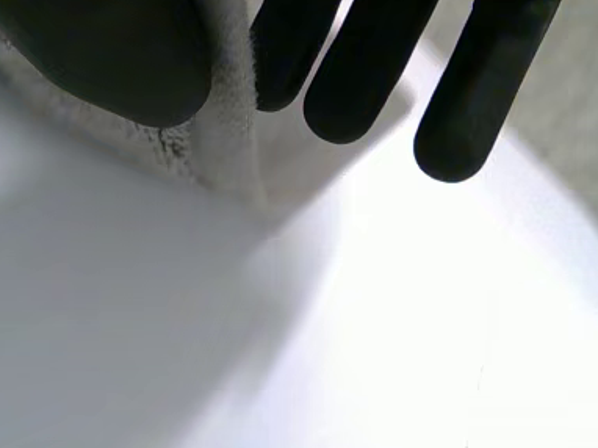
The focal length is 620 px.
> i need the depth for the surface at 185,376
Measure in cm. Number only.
18.3
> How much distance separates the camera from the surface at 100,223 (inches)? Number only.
7.5
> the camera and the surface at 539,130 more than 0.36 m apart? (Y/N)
Y.
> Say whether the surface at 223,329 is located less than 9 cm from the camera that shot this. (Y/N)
N.
